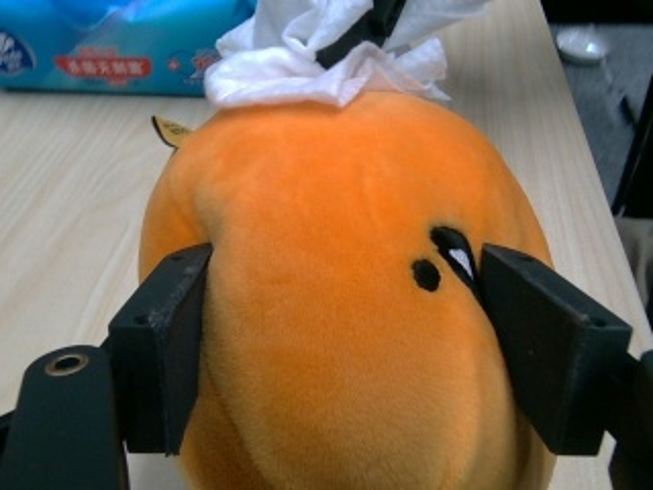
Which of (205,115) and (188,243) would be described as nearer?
(188,243)

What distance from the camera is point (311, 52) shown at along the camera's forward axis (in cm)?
11.1

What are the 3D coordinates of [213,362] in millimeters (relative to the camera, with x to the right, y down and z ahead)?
(-19, 20, 75)

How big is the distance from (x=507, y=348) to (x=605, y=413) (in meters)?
0.02

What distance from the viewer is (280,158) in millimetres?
92

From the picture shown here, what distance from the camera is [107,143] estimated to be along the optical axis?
9.97 inches

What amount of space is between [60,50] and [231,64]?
0.21 m

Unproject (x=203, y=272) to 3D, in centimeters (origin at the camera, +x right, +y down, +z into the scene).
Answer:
(-2.3, 0.5, 8.0)

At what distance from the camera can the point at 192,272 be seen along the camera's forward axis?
3.08 inches

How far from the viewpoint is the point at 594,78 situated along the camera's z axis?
1.38 meters

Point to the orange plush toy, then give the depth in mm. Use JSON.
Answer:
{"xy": [333, 297], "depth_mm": 73}

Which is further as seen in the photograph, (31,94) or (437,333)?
(31,94)

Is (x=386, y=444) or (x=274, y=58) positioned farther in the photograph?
(x=274, y=58)

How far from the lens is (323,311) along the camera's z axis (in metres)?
0.07

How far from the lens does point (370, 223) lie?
0.08 metres

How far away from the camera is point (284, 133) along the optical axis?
9.7 centimetres

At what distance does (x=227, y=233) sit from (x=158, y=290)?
18mm

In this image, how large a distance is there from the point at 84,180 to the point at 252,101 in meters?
0.17
